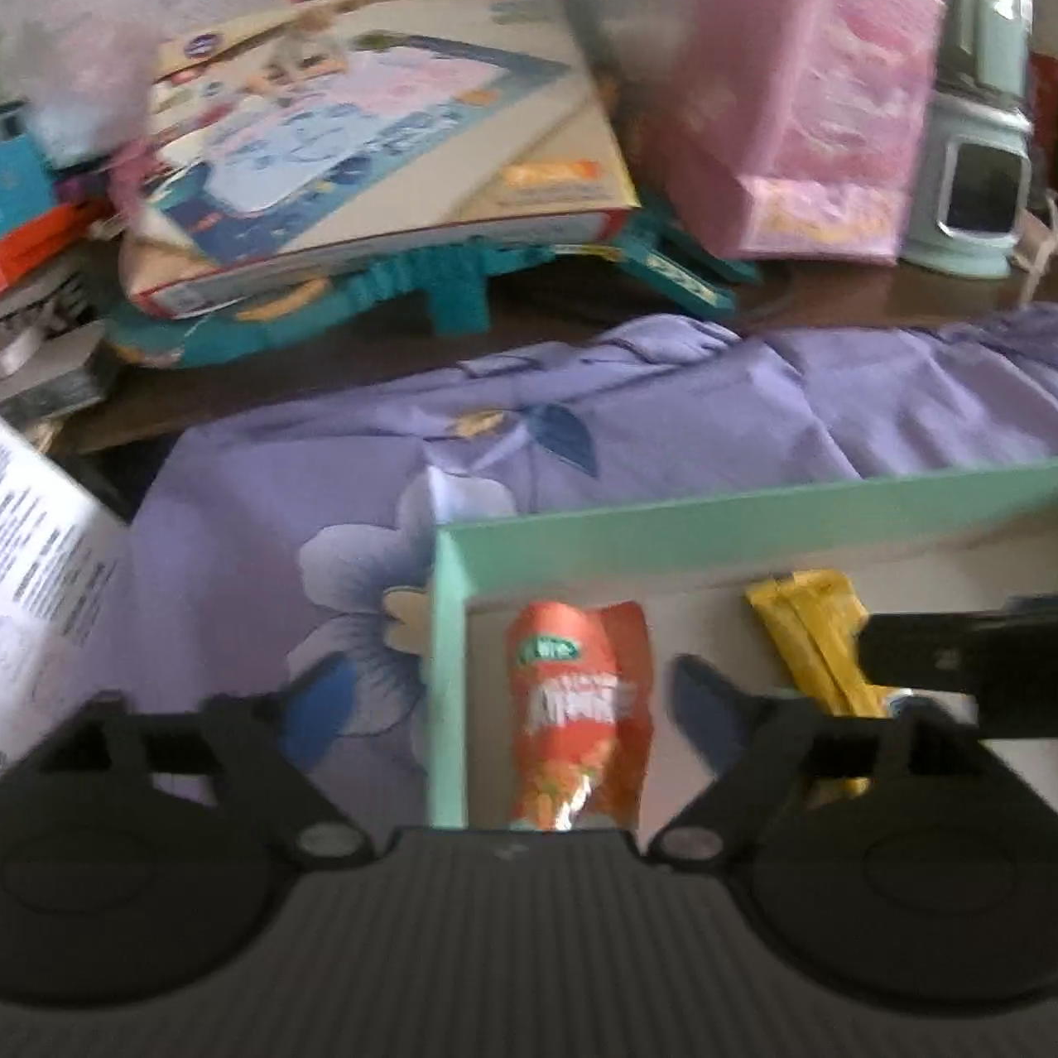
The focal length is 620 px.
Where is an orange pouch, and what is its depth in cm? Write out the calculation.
Position in the image: (578, 667)
Edges: (514, 717), (650, 713)
Size in the image = √((650 − 514)² + (717 − 713)²) = 136 px
Actual size ≈ 5.0 cm
Distance from the camera = focal length × actual size ÷ size in the image = 620 × 5.0 ÷ 136 = 22.8 cm
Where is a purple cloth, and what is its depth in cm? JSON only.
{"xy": [284, 532], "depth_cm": 30.7}
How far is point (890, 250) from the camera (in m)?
0.430
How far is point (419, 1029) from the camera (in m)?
0.036
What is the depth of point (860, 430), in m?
0.326
